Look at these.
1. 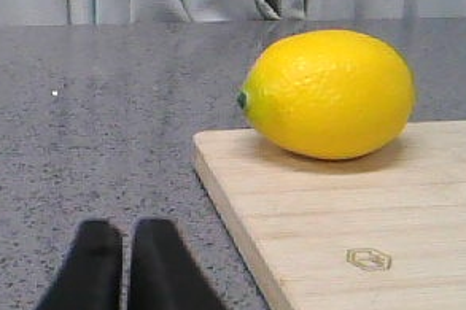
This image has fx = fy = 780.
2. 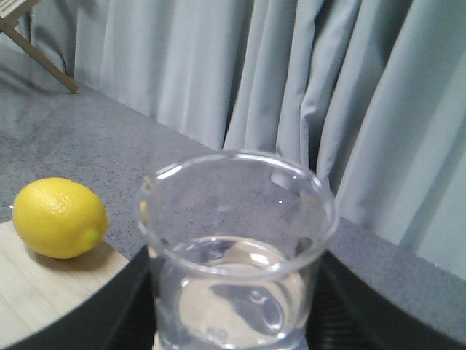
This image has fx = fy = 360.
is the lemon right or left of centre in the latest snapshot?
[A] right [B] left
B
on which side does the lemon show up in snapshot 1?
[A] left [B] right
B
